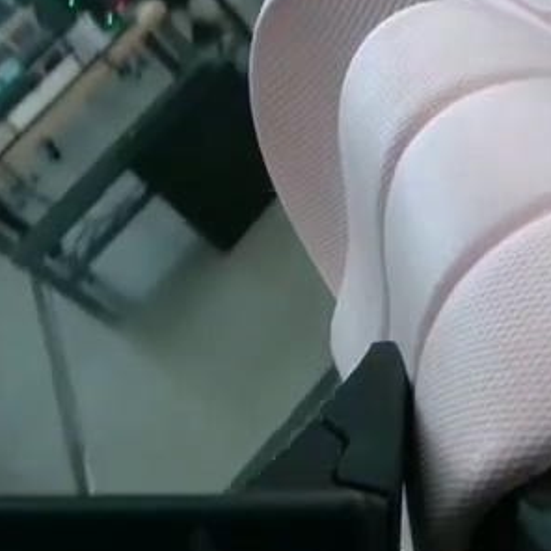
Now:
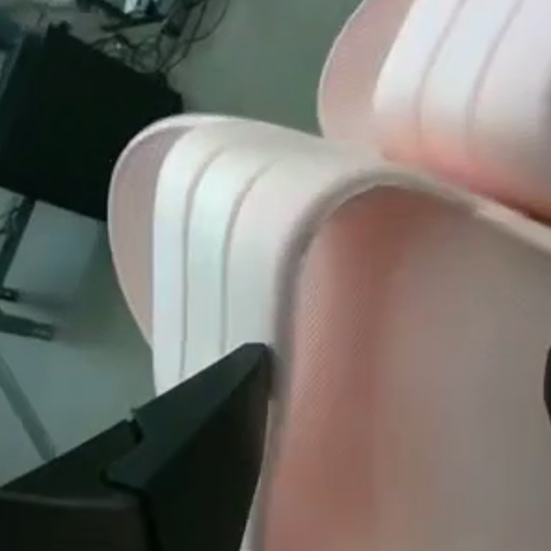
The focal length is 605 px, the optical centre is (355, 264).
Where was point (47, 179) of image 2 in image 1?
[172, 179]
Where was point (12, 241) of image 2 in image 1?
[114, 229]
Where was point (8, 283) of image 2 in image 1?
[93, 266]
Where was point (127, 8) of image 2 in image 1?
hidden
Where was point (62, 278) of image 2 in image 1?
[143, 275]
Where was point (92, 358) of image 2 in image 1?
[145, 353]
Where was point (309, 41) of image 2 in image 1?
hidden
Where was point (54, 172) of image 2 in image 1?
[182, 179]
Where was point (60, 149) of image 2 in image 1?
[194, 162]
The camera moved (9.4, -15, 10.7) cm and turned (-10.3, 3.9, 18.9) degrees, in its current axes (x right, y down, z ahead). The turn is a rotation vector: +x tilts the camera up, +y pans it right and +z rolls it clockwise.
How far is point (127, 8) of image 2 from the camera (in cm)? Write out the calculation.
Match in image 1: hidden, so can't triangulate
Estimated depth ≈ 272.2 cm
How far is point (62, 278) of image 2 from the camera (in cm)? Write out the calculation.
Match in image 1: (143, 275)
Lens distortion: small
With the camera's turn undone = (143, 275) rotated by (10.3, -3.9, -18.9) degrees = (93, 244)
Shift in y = 244 − 278 = -34 px
Pixels from centre = 244 − 264 = -20 px
Depth = (focal length × move down − pixels from centre × move ahead) ÷ shift = (605 × (-15) − (-20) × 10.7) ÷ (-34) = (-9075 − (-214)) ÷ (-34) = -8861 ÷ (-34) = 260.6 cm
